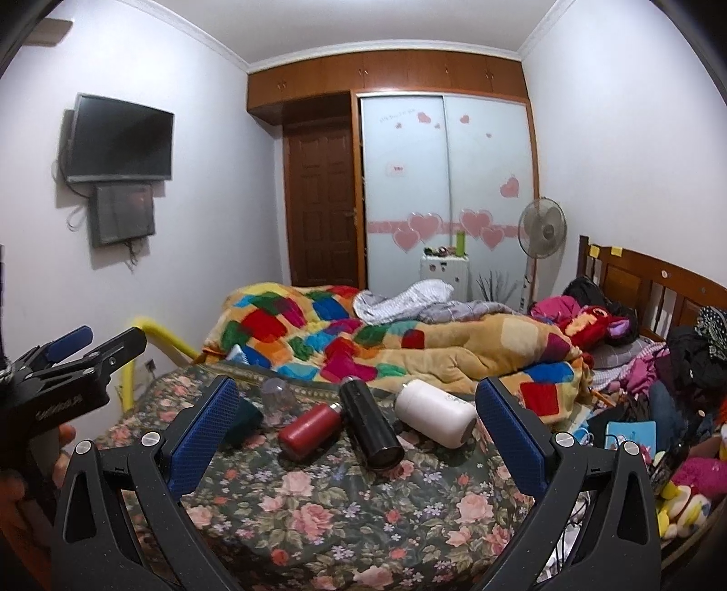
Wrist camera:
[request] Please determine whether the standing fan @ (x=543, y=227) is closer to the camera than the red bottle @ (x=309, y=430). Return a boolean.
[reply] False
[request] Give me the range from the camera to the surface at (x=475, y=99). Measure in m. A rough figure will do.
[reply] Approx. 1.73m.
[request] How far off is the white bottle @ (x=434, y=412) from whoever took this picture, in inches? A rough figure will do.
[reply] Approx. 16in.
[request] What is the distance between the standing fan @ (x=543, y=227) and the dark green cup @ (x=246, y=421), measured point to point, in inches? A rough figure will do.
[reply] Approx. 75in.
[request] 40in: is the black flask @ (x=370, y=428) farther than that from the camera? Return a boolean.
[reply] False
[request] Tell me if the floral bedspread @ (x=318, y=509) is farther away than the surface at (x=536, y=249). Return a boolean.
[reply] False
